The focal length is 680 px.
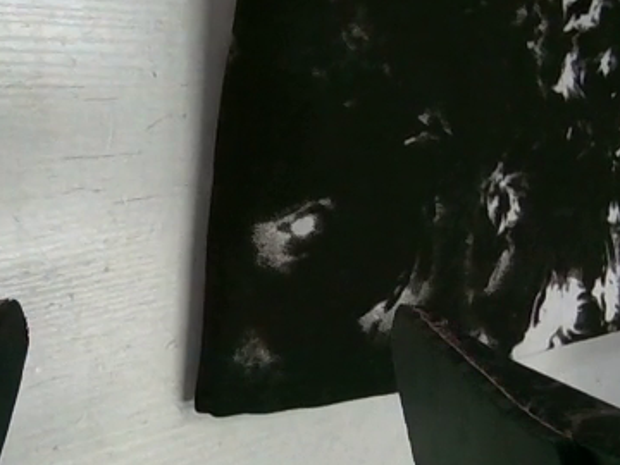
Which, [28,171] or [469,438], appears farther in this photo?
[28,171]

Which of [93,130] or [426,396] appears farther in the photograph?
[93,130]

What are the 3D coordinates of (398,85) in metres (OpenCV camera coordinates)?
(0.032, -0.054, 0.253)

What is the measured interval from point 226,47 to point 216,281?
3.31 inches

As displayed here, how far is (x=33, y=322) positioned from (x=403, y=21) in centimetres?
16.6

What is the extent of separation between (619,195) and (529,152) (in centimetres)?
10.6

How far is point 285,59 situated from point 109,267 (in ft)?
0.300

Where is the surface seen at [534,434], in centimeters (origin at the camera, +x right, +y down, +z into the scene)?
(2.6, 2.4, 8.3)

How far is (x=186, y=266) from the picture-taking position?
0.248 m

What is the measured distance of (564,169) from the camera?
1.127 feet

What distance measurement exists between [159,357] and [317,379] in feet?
0.205

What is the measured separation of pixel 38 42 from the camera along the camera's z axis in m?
0.196

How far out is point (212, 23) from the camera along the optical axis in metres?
0.237

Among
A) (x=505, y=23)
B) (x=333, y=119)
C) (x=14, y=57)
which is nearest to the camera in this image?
(x=14, y=57)

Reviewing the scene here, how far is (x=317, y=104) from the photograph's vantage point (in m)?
0.232

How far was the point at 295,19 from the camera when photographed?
22.2 centimetres

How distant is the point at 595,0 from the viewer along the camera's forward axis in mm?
322

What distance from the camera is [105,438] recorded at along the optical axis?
0.782 ft

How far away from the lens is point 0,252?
19.9 centimetres

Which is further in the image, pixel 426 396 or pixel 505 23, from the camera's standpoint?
pixel 505 23

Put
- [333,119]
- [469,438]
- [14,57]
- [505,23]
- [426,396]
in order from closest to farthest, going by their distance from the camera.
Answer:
[469,438]
[426,396]
[14,57]
[333,119]
[505,23]

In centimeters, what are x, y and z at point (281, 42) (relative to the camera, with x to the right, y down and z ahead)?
(-1.0, -6.2, 22.1)

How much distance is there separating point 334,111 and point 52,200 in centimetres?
10.0
